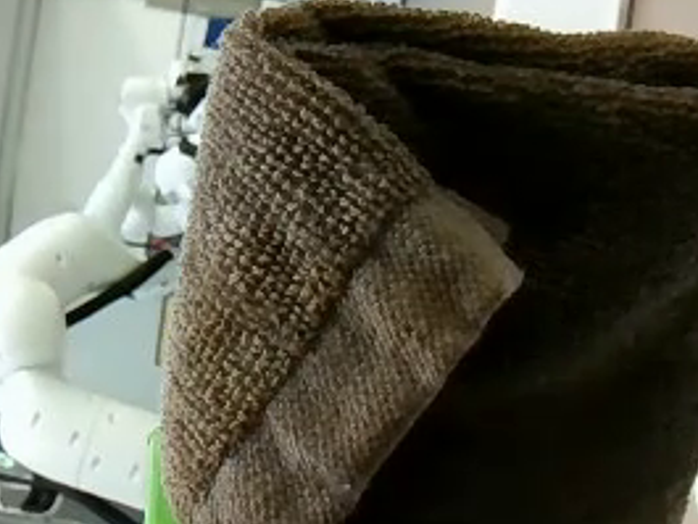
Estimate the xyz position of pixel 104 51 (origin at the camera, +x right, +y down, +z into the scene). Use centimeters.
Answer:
(-150.7, -131.1, 575.7)

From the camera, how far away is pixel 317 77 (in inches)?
3.72

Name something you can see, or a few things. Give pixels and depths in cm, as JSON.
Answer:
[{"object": "folded brown cloth", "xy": [472, 309], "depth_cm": 9.5}]

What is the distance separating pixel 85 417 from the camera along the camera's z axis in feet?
3.176

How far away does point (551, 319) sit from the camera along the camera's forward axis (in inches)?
4.46

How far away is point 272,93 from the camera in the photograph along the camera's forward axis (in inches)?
3.77

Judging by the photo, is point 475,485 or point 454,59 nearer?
point 454,59

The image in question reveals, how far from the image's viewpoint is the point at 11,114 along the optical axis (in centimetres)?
563.8

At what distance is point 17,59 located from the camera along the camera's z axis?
545.2 cm

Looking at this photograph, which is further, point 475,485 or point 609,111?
point 475,485

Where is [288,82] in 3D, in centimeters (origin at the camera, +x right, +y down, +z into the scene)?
(-0.6, -1.8, 9.5)

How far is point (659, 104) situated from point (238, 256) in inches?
1.91

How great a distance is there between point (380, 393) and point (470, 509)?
35 mm

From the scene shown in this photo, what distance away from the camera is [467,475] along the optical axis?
4.81 inches

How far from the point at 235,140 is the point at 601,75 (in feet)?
0.144

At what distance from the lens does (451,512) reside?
124 millimetres

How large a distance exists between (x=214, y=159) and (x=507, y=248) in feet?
0.112
